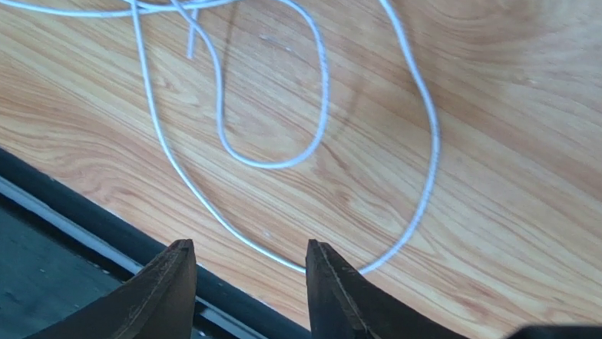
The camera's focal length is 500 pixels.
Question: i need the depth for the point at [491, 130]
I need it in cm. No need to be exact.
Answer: 18cm

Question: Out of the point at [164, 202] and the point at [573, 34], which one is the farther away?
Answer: The point at [164, 202]

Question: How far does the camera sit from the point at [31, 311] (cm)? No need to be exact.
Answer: 29cm

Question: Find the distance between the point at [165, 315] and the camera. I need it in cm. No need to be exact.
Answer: 9cm

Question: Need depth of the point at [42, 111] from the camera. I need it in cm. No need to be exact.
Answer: 23cm

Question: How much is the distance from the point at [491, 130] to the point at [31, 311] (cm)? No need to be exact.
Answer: 28cm

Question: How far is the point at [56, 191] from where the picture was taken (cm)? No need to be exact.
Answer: 26cm

